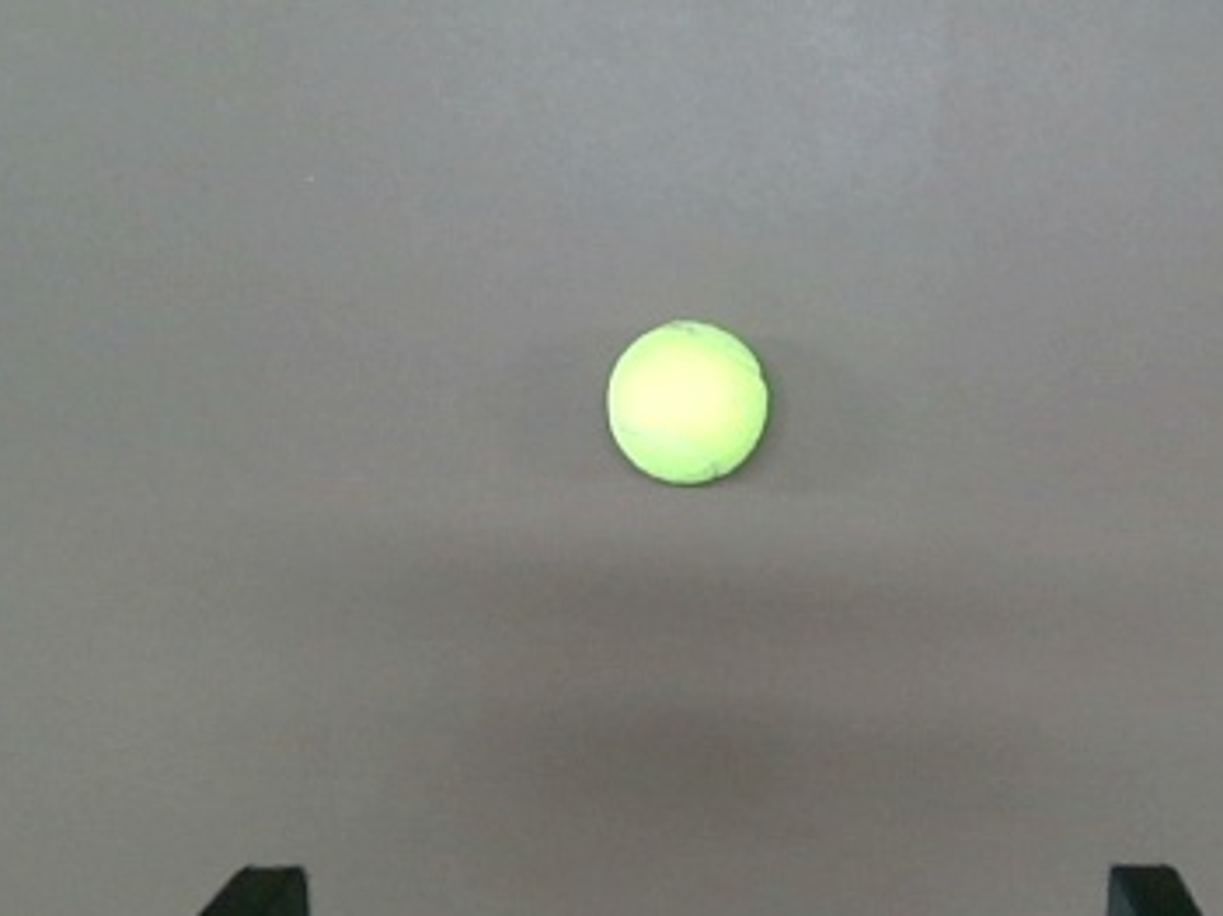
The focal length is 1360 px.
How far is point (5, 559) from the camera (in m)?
0.598
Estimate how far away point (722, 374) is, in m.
0.543
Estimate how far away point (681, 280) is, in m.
0.588
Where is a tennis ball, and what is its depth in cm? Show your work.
Pixel: (691, 398)
Edge pixels: (631, 347), (744, 460)
Size in the image = √((744 - 631)² + (460 - 347)²) = 160 px
Physical size ≈ 6.5 cm
Depth = focal length · physical size / size in the image = 1360 · 6.5 / 160 = 55.2 cm
